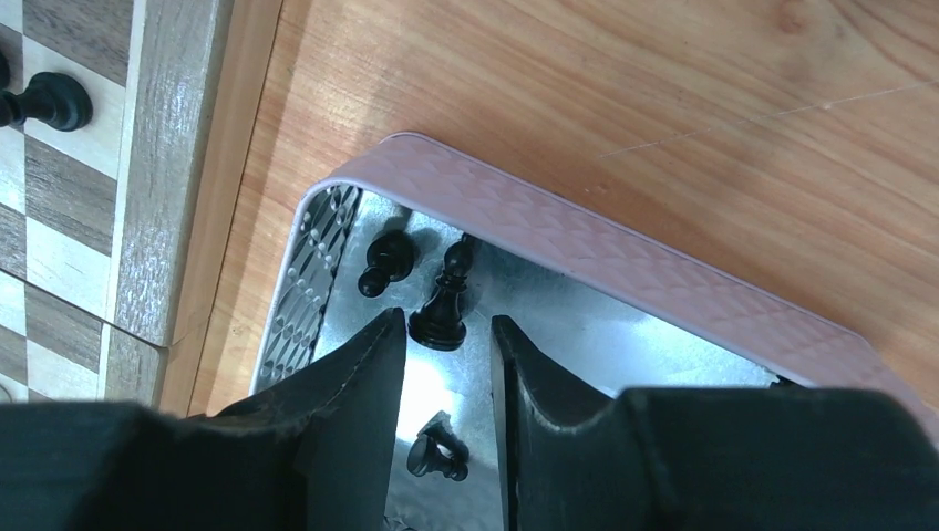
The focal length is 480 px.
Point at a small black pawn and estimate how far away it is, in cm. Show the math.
Location: (392, 249)
Edges: (371, 243), (396, 281)
Span in the image = sqrt((396 - 371)^2 + (281 - 243)^2) = 45 px
Physical span: about 1.5 cm
Depth = focal length * physical span / span in the image = 480 * 1.5 / 45 = 16.0 cm
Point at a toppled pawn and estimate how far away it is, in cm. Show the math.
Location: (435, 323)
Edges: (435, 349), (444, 255)
Span in the image = sqrt((444 - 435)^2 + (349 - 255)^2) = 94 px
Physical span: about 3.1 cm
Depth = focal length * physical span / span in the image = 480 * 3.1 / 94 = 15.8 cm
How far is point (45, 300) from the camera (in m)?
0.171
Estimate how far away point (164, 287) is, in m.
0.157
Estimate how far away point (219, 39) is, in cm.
12.0
